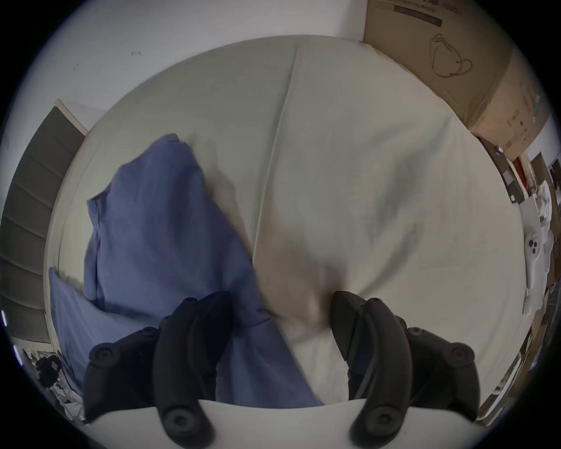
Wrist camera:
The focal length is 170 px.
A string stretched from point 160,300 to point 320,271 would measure 111 millimetres.
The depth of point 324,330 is 77 millimetres.
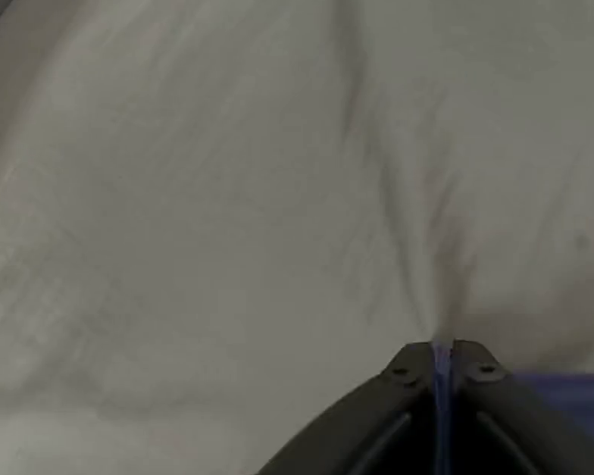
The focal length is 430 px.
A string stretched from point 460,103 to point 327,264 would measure 69 millimetres.
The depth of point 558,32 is 125 millimetres.
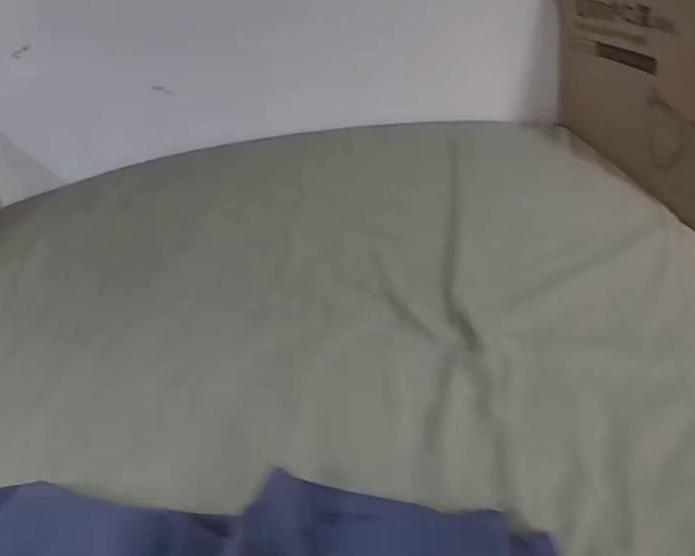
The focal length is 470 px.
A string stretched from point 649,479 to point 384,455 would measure 193 millimetres.
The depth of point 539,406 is 331 millimetres.
